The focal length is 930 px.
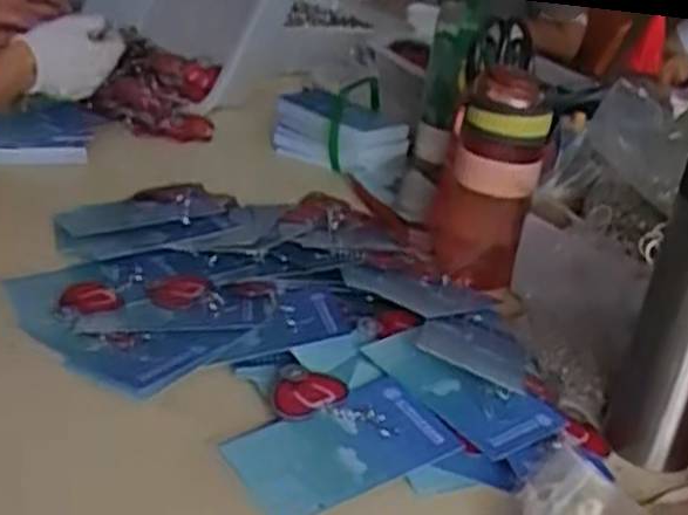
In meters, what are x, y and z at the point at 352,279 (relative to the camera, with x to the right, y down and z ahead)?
(0.007, 0.017, 0.748)

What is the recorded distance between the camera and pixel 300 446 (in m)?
0.569

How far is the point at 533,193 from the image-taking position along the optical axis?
804 mm

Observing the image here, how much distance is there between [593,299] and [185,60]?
590mm

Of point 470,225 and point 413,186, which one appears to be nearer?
point 470,225

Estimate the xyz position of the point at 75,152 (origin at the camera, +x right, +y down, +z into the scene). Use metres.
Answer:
(-0.277, -0.108, 0.966)

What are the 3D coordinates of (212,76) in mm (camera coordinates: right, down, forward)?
(-159, -219, 1125)

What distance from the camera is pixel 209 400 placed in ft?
2.047

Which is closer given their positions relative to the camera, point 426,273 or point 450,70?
point 426,273

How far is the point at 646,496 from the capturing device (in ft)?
1.974

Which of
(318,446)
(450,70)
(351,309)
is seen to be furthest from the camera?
(450,70)

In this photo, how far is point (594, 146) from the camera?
82.1 centimetres

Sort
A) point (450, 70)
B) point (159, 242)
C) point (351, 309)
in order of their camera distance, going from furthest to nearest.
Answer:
1. point (450, 70)
2. point (159, 242)
3. point (351, 309)

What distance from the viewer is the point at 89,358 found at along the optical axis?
0.647 meters

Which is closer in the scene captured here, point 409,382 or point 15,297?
point 409,382

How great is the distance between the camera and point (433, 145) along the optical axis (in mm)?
1039

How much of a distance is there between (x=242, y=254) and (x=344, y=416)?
0.225 meters

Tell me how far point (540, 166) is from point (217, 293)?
11.51 inches

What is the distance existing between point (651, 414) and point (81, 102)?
0.671m

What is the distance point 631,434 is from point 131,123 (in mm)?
643

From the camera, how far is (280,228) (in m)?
0.813

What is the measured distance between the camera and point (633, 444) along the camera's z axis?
2.035 feet

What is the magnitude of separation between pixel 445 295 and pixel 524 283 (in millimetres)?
69
